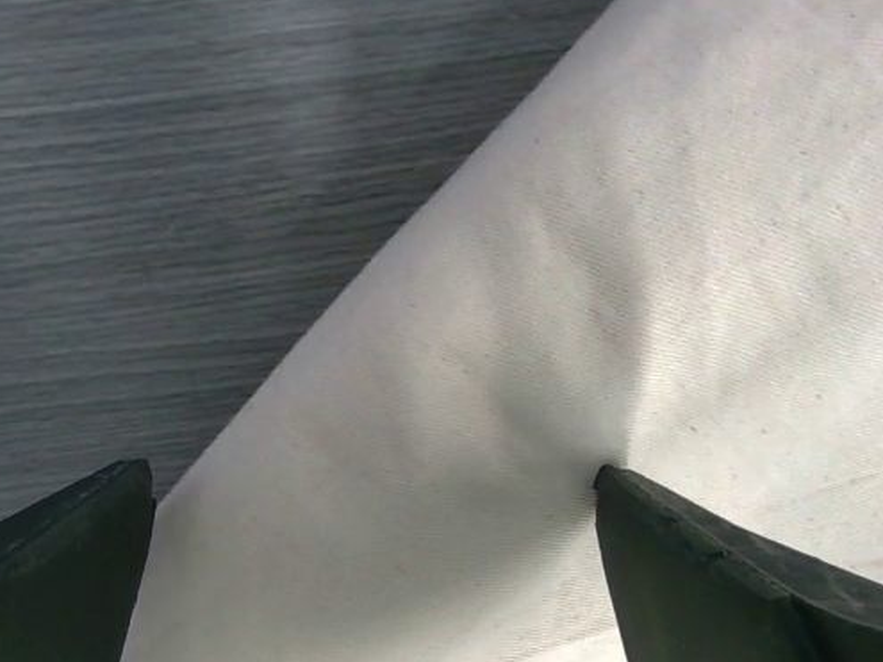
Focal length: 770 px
distance left right from fingers to the cloth @ (x=760, y=281)?
A) 6 cm right B) 6 cm left
=> A
How much further along its pointing direction must the tool tip go to reach the level of the cloth @ (x=760, y=281)? Report lengths in cm. Round it.
=> 1 cm
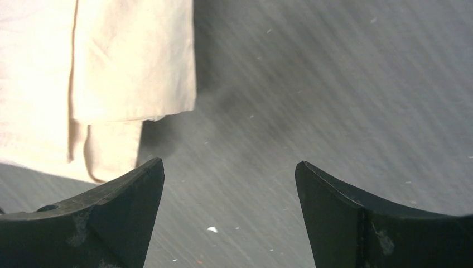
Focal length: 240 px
distance left right from fingers to the cloth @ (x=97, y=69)?
A) 9 cm right B) 9 cm left
=> B
How much further along its pointing direction must the tool tip go to reach the level of the cloth?
A) 5 cm B) 9 cm
=> A
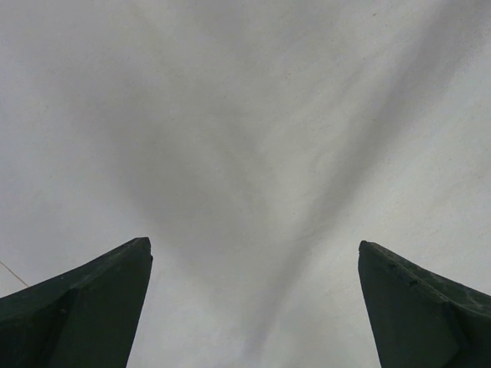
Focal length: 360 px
How much further along its pointing direction must the tool tip go to reach the level of the cloth @ (x=255, y=132)?
A) 4 cm B) 40 cm C) 19 cm D) 9 cm
=> D
